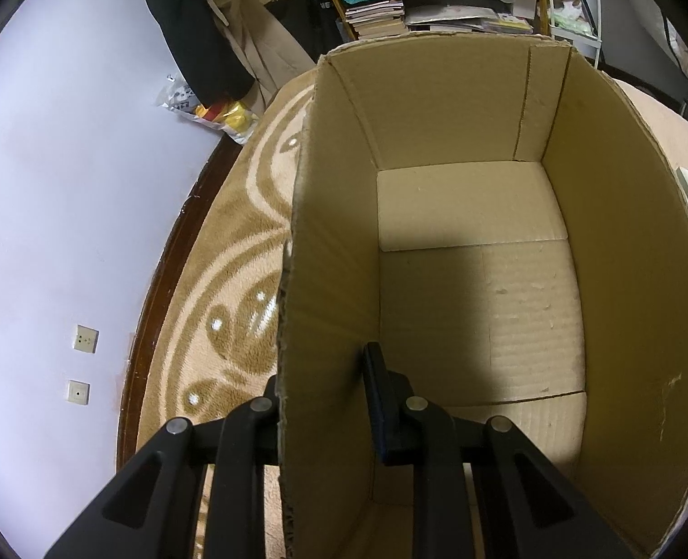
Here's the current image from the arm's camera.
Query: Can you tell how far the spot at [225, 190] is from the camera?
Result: It's roughly 31.6 centimeters from the lens.
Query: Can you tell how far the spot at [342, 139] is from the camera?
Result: It's roughly 12.8 centimeters from the lens.
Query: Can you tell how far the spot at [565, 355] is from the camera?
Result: It's roughly 12.5 centimeters from the lens.
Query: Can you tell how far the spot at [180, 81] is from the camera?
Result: It's roughly 66.2 centimeters from the lens.
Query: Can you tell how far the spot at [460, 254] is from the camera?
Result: It's roughly 16.9 centimeters from the lens.
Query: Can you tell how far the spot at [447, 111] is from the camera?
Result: It's roughly 14.1 centimeters from the lens.
